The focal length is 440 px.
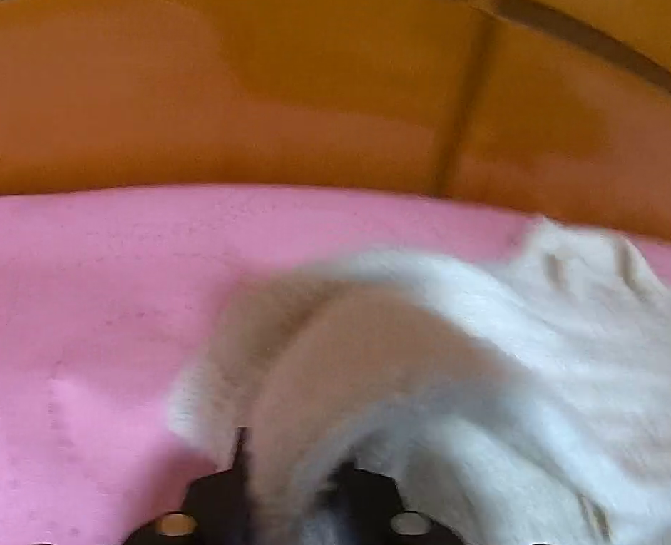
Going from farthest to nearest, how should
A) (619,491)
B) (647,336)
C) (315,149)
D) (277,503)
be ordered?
1. (315,149)
2. (647,336)
3. (619,491)
4. (277,503)

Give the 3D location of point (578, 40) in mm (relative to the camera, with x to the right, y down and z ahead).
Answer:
(208, -203, 296)

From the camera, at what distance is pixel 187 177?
331 millimetres

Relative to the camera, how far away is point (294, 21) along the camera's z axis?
266 millimetres

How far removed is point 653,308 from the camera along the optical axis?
0.267 m

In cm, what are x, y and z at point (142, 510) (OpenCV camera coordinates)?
(-6.6, 8.1, 12.5)

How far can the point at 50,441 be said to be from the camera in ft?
0.440

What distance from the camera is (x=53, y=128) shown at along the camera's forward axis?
279 mm

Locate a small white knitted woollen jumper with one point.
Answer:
(543,372)

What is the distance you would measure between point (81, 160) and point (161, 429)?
252 millimetres

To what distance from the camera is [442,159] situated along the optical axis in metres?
0.361

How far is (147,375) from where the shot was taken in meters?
0.166

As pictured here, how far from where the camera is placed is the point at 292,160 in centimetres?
34.1

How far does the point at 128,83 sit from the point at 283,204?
149 mm

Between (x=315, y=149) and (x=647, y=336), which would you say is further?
(x=315, y=149)

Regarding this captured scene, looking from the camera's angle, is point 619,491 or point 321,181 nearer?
point 619,491

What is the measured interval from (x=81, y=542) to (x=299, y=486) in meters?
0.089

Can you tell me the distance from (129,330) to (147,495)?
0.257 feet
